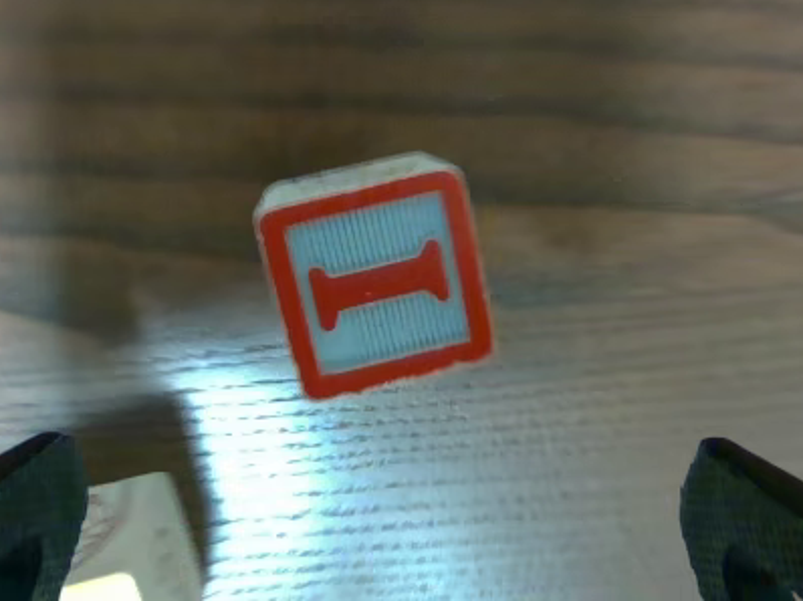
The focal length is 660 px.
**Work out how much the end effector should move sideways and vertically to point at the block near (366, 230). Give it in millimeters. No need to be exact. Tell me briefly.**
Just 1mm left and 34mm up.

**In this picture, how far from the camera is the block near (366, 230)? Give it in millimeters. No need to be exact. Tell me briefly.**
89mm, roughly.

